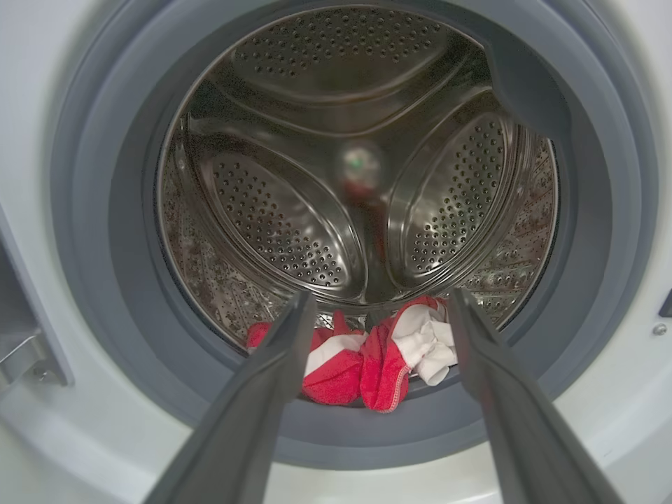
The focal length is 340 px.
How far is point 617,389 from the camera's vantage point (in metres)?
0.217

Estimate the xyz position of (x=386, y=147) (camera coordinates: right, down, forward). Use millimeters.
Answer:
(67, -139, 458)

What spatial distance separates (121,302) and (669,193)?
0.302 m

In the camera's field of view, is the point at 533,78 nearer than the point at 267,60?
Yes

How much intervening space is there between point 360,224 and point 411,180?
0.101 meters

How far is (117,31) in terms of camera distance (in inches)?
5.63

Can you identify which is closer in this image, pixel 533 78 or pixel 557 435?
pixel 557 435

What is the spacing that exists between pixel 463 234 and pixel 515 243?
92 millimetres

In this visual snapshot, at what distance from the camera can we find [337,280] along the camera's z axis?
57.9 centimetres

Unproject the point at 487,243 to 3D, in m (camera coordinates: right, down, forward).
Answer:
(0.245, -0.013, 0.532)

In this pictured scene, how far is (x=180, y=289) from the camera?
281 millimetres

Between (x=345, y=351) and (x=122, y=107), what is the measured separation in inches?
9.36

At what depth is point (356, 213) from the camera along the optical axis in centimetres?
51.7

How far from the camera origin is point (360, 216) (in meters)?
0.519

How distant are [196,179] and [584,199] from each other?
0.493 meters

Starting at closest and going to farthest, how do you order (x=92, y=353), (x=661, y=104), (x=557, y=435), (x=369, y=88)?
(x=557, y=435), (x=661, y=104), (x=92, y=353), (x=369, y=88)

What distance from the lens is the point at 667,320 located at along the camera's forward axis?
7.53 inches

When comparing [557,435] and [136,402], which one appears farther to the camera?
[136,402]

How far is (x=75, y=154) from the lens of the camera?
16.3 centimetres

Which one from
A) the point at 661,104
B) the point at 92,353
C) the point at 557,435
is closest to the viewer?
the point at 557,435

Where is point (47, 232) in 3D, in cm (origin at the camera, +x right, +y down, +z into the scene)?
(-14.0, -1.0, 18.1)

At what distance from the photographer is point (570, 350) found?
202mm

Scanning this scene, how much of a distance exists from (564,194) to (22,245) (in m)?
0.308
